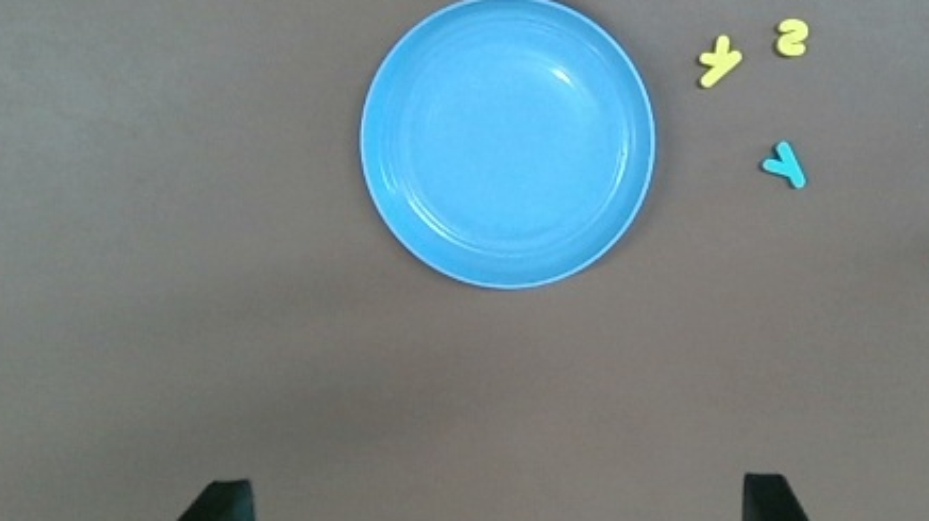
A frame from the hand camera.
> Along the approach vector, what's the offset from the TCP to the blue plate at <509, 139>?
0.412 metres
